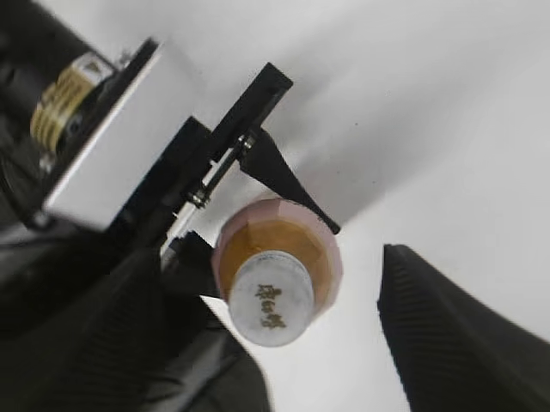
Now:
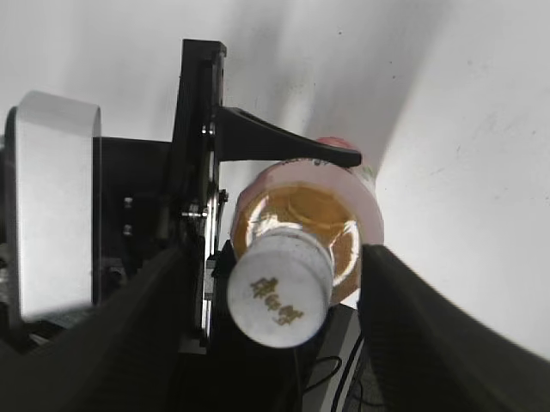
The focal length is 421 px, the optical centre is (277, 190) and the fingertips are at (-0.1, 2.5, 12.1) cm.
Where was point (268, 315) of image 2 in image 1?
[259, 314]
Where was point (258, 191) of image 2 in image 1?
[269, 215]
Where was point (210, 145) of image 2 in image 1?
[238, 153]
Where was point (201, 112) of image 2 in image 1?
[245, 123]
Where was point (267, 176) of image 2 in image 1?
[280, 207]
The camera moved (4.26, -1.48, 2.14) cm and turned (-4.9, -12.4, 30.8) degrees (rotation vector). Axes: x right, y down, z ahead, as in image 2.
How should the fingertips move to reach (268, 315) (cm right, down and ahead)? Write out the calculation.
In image 1: (259, 314)
Lens distortion: small
With the camera's turn undone = (259, 314) rotated by (4.9, 12.4, -30.8) degrees = (404, 248)
Shift in x = 404 - 268 = 136 px
Pixels from centre = 404 - 277 = 127 px
Depth = (focal length * move right - pixels from centre * move ahead) / shift = (421 * 4.26 - 127 * 2.14) / 136 = (1793.46 - 271.78) / 136 = 1521.68 / 136 = 11.2 cm
Right of the camera = (x - centre x) * depth / focal length = (268 - 277) * 11.2 / 421 = -0.2 cm
Down from the camera = (y - centre y) * depth / focal length = (315 - 190) * 11.2 / 421 = 3.3 cm
From the fingertips = (right, down, depth) - fingertips = (-0.2, 3.3, 11.2) - (-0.1, 2.5, 12.1) = (-0.1, 0.8, -0.9) cm
Would the fingertips close on that exact spot? yes
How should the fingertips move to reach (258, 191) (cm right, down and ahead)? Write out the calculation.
In image 1: (269, 215)
Lens distortion: small
With the camera's turn undone = (269, 215) rotated by (4.9, 12.4, -30.8) degrees = (362, 157)
Shift in x = 362 - 258 = 104 px
Pixels from centre = 362 - 277 = 85 px
Depth = (focal length * move right - pixels from centre * move ahead) / shift = (421 * 4.26 - 85 * 2.14) / 104 = (1793.46 - 181.9) / 104 = 1611.56 / 104 = 15.5 cm
Right of the camera = (x - centre x) * depth / focal length = (258 - 277) * 15.5 / 421 = -0.7 cm
Down from the camera = (y - centre y) * depth / focal length = (191 - 190) * 15.5 / 421 = 0.0 cm
From the fingertips = (right, down, depth) - fingertips = (-0.7, 0.0, 15.5) - (-0.1, 2.5, 12.1) = (-0.6, -2.5, 3.4) cm
Would the fingertips close on that exact spot? no
